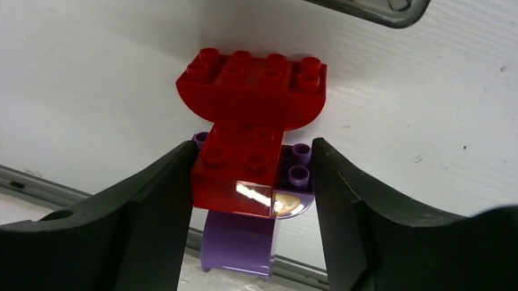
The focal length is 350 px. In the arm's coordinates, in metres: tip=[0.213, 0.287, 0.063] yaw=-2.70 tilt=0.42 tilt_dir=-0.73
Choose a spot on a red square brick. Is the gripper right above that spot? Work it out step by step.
Red square brick: at (234, 157)
Going straight down, the gripper lands at: (254, 146)
Gap right in the image: about -0.003 m
Gap up in the image: about 0.007 m (measured parallel to the ground, though from here the point appears below the landing spot)
Image right, in the arm's axes = (cos(yaw), sin(yaw)) = (cos(-2.70), sin(-2.70)) = (-0.904, -0.427)
Image up, in the arm's axes = (-sin(yaw), cos(yaw)) = (0.427, -0.904)
Move = gap right * image right + gap up * image up = -0.003 * (-0.904, -0.427) + 0.007 * (0.427, -0.904) = (0.006, -0.005) m
Target = tip + move = (0.213, 0.287) + (0.006, -0.005) = (0.219, 0.282) m
Distance to move = sqrt(0.006^2 + (-0.005)^2) = 0.008 m
Lined up (within 0.02 m)? 0.008 < 0.02, so yes
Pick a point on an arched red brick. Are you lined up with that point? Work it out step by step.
Arched red brick: at (252, 85)
Going straight down, the gripper lands at: (254, 146)
Gap right in the image: about -0.001 m
Gap up in the image: about 0.025 m
Image right, in the arm's axes = (cos(yaw), sin(yaw)) = (cos(-2.70), sin(-2.70)) = (-0.904, -0.427)
Image up, in the arm's axes = (-sin(yaw), cos(yaw)) = (0.427, -0.904)
Move = gap right * image right + gap up * image up = -0.001 * (-0.904, -0.427) + 0.025 * (0.427, -0.904) = (0.012, -0.022) m
Target = tip + move = (0.213, 0.287) + (0.012, -0.022) = (0.225, 0.265) m
Distance to move = sqrt(0.012^2 + (-0.022)^2) = 0.025 m
Lined up (within 0.02 m)? 0.025 >= 0.02, so no
